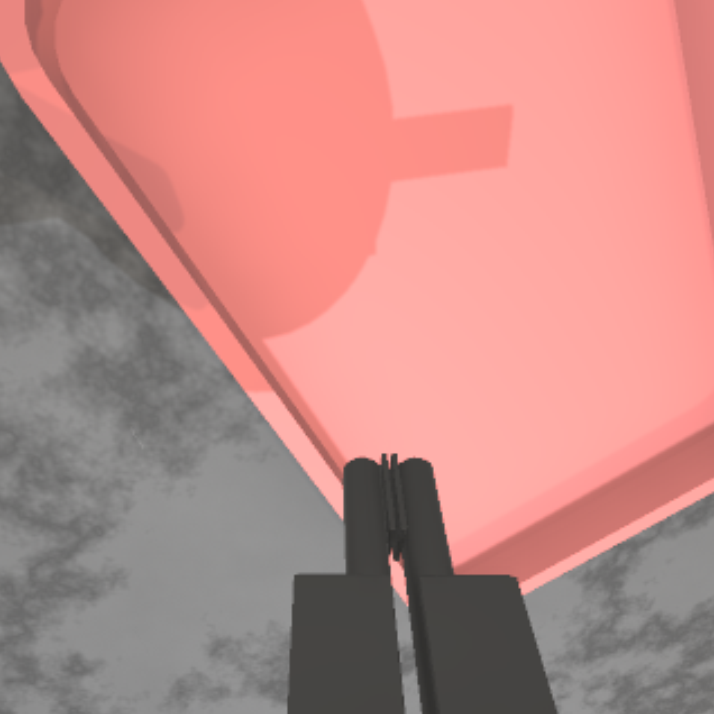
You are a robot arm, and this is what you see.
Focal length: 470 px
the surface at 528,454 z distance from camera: 0.217 m
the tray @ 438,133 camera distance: 0.167 m
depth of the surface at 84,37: 0.137 m
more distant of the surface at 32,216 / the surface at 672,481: The surface at 672,481
